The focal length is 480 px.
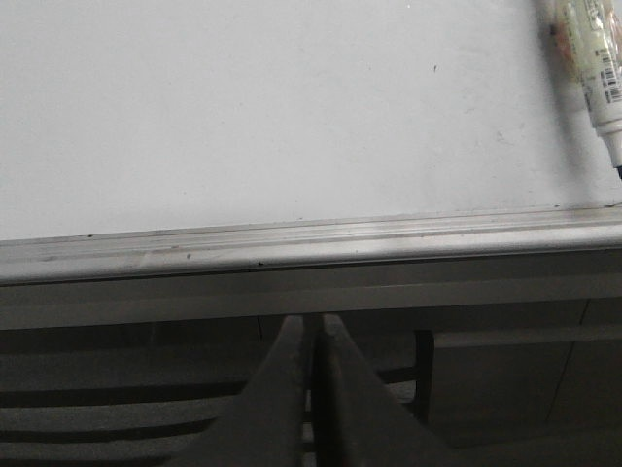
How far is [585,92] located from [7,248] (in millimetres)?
278

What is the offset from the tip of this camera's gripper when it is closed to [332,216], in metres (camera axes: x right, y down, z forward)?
(0.011, -0.032, 0.112)

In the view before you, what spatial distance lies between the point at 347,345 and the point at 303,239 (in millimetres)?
134

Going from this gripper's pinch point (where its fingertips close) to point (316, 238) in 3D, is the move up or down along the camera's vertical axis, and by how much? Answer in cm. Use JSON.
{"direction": "up", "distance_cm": 2.1}

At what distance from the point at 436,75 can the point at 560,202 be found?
0.081 m

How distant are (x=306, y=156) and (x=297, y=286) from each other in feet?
0.205

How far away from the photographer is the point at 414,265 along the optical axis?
8.63 inches

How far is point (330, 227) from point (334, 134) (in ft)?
0.145

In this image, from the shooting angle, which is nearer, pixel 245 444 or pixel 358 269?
pixel 245 444

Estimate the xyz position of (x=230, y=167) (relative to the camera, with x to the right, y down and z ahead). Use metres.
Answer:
(-0.039, -0.022, 0.233)

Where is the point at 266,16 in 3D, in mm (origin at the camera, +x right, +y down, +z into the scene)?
(-22, -96, 234)

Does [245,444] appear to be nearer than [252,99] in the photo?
Yes

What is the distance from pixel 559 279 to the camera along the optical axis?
22.5 centimetres

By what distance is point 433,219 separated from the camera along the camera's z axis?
22.5cm

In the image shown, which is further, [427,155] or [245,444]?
[427,155]

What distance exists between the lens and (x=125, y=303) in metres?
0.238

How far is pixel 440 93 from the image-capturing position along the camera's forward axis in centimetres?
22.6

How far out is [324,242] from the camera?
22.7 cm

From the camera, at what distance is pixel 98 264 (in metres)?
0.232

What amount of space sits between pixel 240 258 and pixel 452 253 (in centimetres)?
9.9

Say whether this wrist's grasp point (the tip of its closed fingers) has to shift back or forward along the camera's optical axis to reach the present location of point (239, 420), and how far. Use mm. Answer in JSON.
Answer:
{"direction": "back", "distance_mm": 46}

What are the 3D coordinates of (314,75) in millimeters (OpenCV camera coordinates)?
(1, -67, 231)

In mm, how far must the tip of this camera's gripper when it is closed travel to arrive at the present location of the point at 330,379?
33

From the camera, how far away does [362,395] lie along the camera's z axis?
0.258 ft

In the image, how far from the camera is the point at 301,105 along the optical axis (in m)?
0.231
